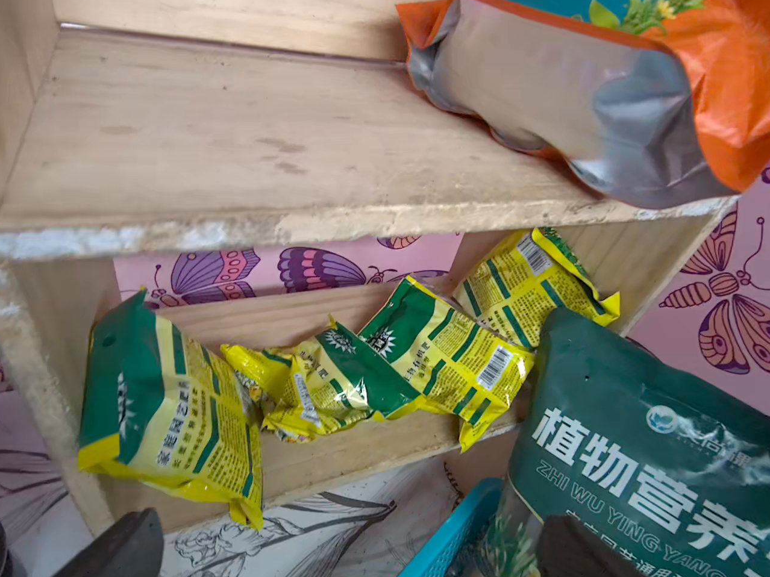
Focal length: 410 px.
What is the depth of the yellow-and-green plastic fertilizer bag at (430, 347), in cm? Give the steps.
Real size ~ 14.1 cm
Opposite edges: (382, 308), (507, 409)
Size in the image = sqrt((507 - 382)**2 + (409 - 308)**2) = 161 px
Depth = focal length * real size / size in the image = 410 * 14.1 / 161 = 35.9 cm
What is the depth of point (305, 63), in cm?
27.5
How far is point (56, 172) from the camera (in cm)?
13.3
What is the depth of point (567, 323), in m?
0.33
